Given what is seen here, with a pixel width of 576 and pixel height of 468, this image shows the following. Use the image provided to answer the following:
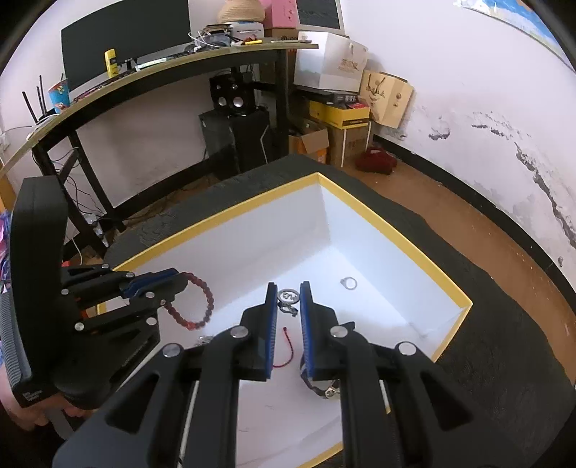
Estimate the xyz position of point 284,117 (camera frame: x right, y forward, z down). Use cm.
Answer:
(-1.8, 80.3, -48.1)

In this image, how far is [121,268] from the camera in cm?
18.4

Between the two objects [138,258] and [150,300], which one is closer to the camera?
[150,300]

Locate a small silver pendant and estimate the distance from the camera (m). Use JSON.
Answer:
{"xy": [288, 298], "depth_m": 0.129}

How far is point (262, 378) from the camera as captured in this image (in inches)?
2.61

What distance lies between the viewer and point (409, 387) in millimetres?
48

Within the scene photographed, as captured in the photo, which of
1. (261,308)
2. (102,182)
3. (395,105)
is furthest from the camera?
(395,105)

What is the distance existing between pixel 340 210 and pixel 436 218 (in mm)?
1029

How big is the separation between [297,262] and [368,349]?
0.246 metres

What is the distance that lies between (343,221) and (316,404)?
22.3 centimetres

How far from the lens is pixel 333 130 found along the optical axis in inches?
43.13

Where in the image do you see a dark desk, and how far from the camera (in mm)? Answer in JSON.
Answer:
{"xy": [162, 68], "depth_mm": 388}

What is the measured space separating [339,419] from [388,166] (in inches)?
53.00

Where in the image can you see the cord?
[292, 354]

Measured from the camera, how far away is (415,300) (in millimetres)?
212

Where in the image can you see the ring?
(348, 283)

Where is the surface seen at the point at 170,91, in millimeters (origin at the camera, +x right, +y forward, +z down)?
(-608, 831, -738)

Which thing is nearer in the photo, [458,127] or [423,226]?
[423,226]

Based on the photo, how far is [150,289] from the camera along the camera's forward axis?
0.141m

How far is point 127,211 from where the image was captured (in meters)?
1.055

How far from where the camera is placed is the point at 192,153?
3.766 feet
